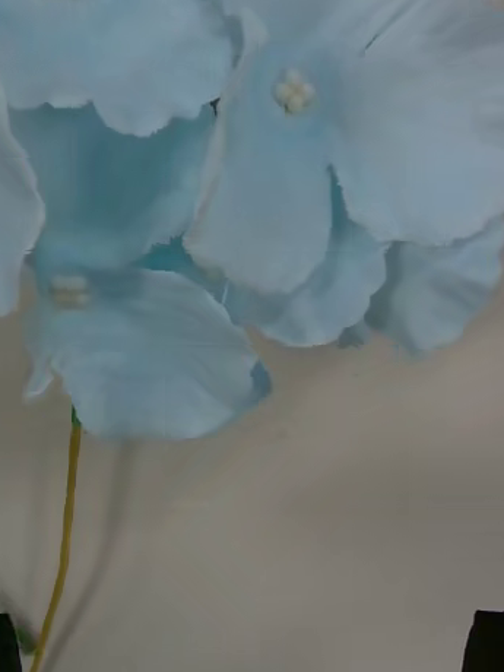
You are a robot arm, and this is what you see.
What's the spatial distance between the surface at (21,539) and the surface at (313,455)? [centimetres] about 10.5cm
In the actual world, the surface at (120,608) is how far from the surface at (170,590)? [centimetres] about 2.0cm
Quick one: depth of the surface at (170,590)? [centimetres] about 20.0cm
